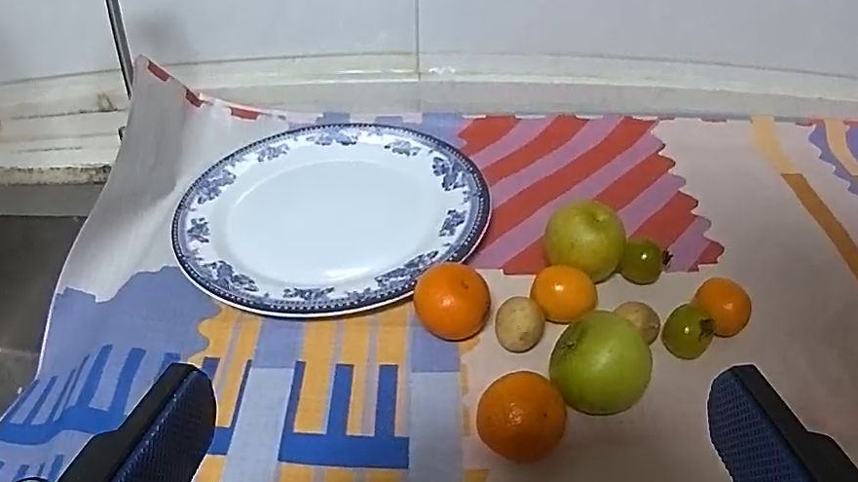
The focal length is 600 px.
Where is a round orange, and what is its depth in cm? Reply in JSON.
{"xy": [720, 295], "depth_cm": 31.6}
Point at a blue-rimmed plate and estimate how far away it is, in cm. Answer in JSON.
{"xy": [314, 220], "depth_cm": 40.6}
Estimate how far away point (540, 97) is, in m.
0.512
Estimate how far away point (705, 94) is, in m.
0.510
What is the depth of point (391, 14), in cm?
48.2
